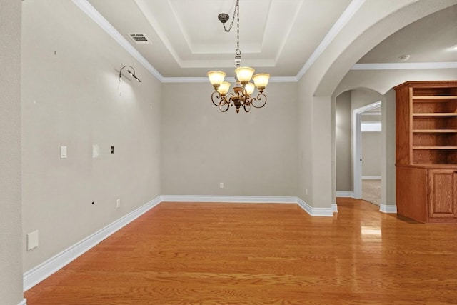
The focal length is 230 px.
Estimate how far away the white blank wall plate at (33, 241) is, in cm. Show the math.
Endpoints: (38, 230), (27, 250)
Physical span: about 19.8 cm
Apparent span = sqrt((38 - 27)^2 + (250 - 230)^2) = 23 px
Depth = focal length * physical span / apparent span = 230 * 19.8 / 23 = 198.0 cm
